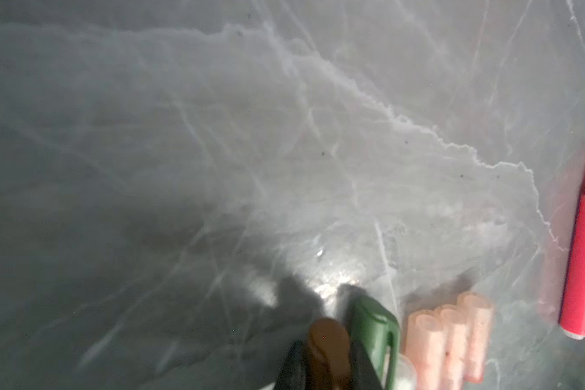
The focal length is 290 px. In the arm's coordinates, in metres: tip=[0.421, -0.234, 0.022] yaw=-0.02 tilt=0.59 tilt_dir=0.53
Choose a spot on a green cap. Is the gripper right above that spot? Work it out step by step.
Green cap: pixel (374, 331)
Spot straight below the gripper: (316, 345)
Offset right in the image ≈ 0.016 m
Offset up in the image ≈ 0.007 m
Image right, in the arm's axes = (cos(yaw), sin(yaw)) = (cos(-0.02), sin(-0.02)) = (1.000, -0.020)
Image up, in the arm's axes = (-sin(yaw), cos(yaw)) = (0.020, 1.000)
Move = offset right × image right + offset up × image up = 0.016 × (1.000, -0.020) + 0.007 × (0.020, 1.000) = (0.016, 0.007) m
Target = tip + move = (0.421, -0.234) + (0.016, 0.007) = (0.437, -0.227) m
Distance to move = √(0.016² + 0.007²) = 0.017 m
Lined up (within 0.02 m)? 0.017 < 0.02, so yes
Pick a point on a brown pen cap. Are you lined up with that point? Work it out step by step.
Brown pen cap: pixel (327, 339)
Spot straight below the gripper: (316, 345)
Offset right in the image ≈ -0.003 m
Offset up in the image ≈ 0.012 m
Image right, in the arm's axes = (cos(yaw), sin(yaw)) = (cos(-0.02), sin(-0.02)) = (1.000, -0.020)
Image up, in the arm's axes = (-sin(yaw), cos(yaw)) = (0.020, 1.000)
Move = offset right × image right + offset up × image up = -0.003 × (1.000, -0.020) + 0.012 × (0.020, 1.000) = (-0.003, 0.012) m
Target = tip + move = (0.421, -0.234) + (-0.003, 0.012) = (0.418, -0.222) m
Distance to move = √((-0.003)² + 0.012²) = 0.012 m
Lined up (within 0.02 m)? 0.012 < 0.02, so yes
